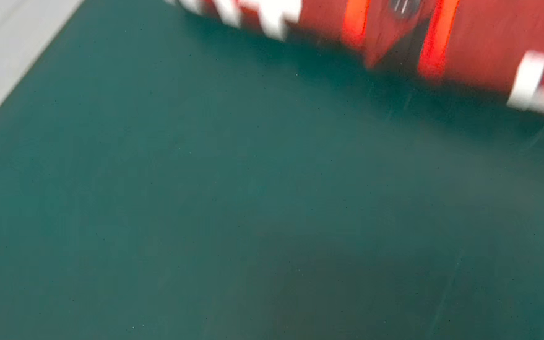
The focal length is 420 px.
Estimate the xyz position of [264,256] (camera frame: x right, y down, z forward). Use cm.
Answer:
(-0.1, 3.1, 16.2)

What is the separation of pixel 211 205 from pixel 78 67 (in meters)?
0.108

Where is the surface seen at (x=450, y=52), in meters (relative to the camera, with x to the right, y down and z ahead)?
(0.068, -0.042, 0.149)

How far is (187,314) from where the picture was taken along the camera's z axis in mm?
162

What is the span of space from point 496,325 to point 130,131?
171 mm

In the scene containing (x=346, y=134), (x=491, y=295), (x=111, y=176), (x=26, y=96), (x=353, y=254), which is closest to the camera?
(x=491, y=295)

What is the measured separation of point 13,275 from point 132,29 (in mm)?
120

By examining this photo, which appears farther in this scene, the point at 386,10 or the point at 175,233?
the point at 175,233

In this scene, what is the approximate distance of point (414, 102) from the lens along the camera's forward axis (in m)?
0.168

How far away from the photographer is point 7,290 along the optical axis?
19.0 centimetres

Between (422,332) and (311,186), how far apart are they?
0.067 metres

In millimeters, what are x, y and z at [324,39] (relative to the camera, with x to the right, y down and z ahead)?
(25, -54, 185)

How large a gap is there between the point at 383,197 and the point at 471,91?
5.6 cm

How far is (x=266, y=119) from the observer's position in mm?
187

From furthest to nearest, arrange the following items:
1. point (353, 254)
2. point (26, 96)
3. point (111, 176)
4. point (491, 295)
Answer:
point (26, 96) > point (111, 176) > point (353, 254) > point (491, 295)

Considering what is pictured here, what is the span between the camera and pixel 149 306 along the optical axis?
0.552ft

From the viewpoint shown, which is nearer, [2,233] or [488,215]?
[488,215]

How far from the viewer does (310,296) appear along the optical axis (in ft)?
0.493

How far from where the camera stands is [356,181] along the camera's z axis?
16.3 cm

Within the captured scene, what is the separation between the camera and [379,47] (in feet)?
0.539

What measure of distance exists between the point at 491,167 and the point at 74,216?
173 millimetres

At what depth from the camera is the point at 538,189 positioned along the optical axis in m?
0.139
